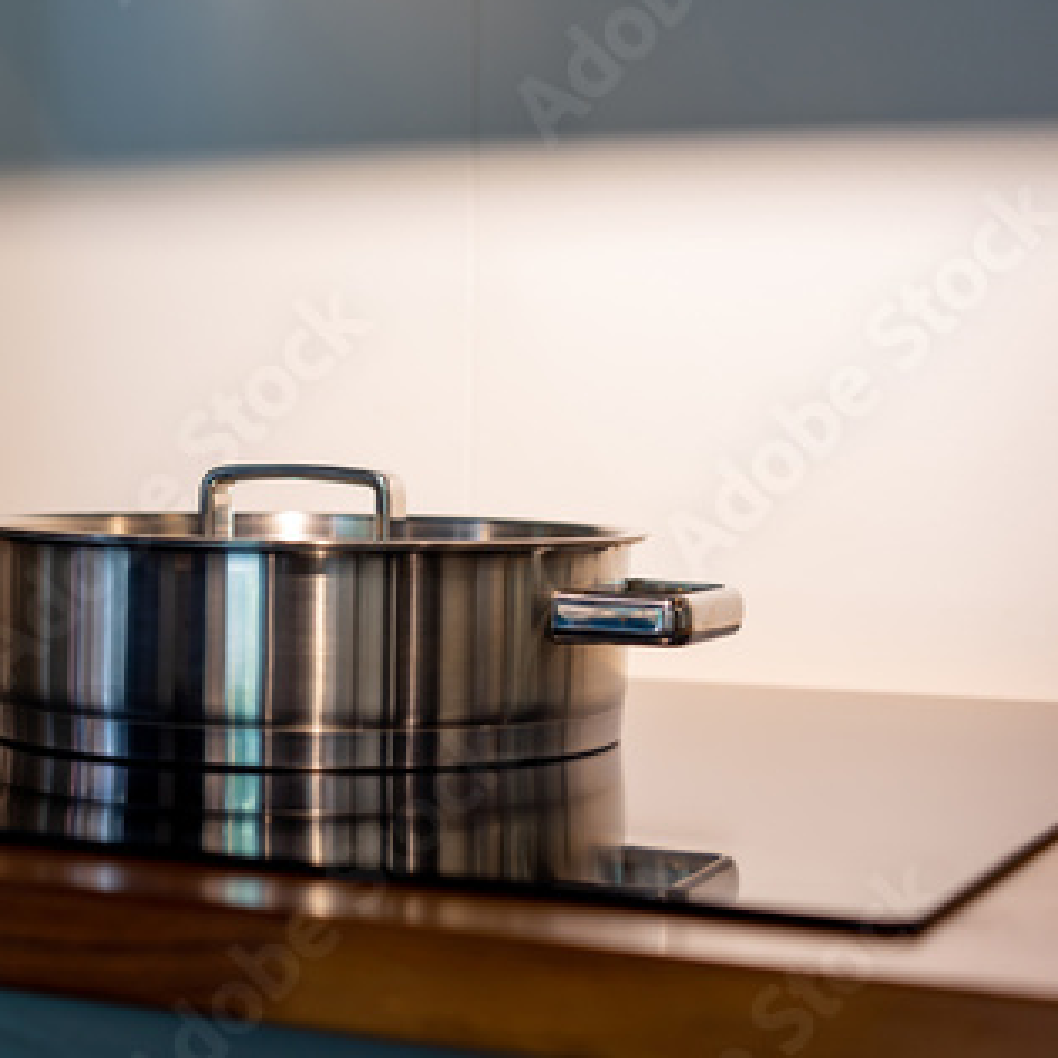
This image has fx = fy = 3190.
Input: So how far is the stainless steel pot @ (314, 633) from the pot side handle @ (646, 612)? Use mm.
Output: Approximately 112 millimetres
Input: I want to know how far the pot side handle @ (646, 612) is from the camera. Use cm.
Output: Approximately 107 centimetres
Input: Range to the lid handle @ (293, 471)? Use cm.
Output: Approximately 121 centimetres
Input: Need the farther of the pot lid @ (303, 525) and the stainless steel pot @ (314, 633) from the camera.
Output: The pot lid
